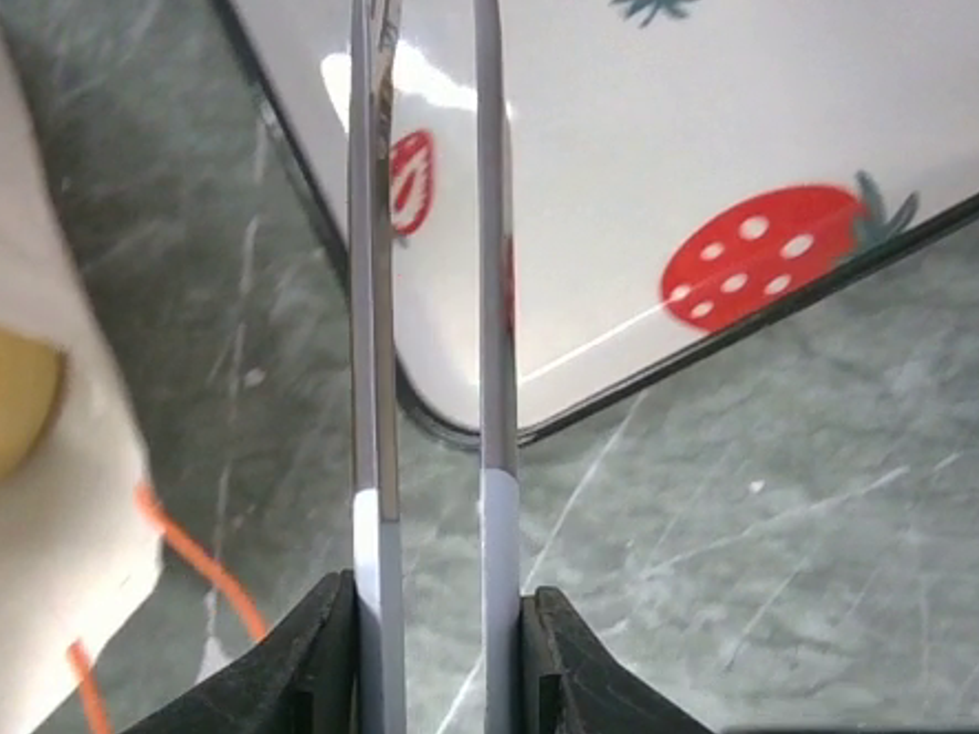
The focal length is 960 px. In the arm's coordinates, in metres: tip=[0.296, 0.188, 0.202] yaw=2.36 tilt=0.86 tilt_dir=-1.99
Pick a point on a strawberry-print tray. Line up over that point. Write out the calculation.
Strawberry-print tray: at (776, 109)
Spot straight below the gripper: (688, 495)
Offset right in the picture ≈ 0.027 m
Offset up in the picture ≈ 0.124 m
Picture right, in the arm's axes = (cos(yaw), sin(yaw)) = (cos(2.36), sin(2.36)) = (-0.710, 0.704)
Picture up, in the arm's axes = (-sin(yaw), cos(yaw)) = (-0.704, -0.710)
Move = offset right × picture right + offset up × picture up = 0.027 × (-0.710, 0.704) + 0.124 × (-0.704, -0.710) = (-0.106, -0.069) m
New position = tip + move = (0.296, 0.188) + (-0.106, -0.069) = (0.190, 0.119) m
Distance to move = √((-0.106)² + (-0.069)²) = 0.126 m
Lined up already (within 0.02 m)? 0.126 ≥ 0.02, so no
